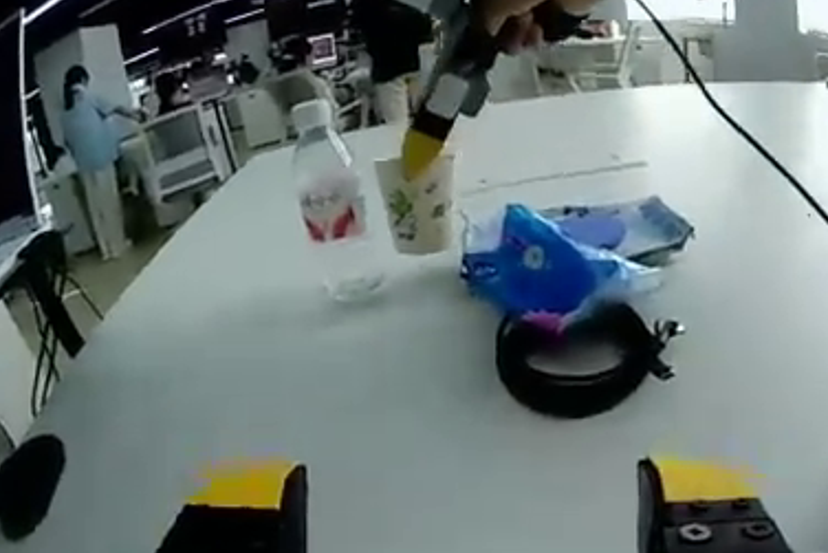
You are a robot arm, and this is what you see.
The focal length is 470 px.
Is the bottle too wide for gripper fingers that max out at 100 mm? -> no
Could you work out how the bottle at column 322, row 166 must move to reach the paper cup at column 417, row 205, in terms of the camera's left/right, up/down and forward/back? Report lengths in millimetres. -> 76 to the right; 32 down; 12 forward
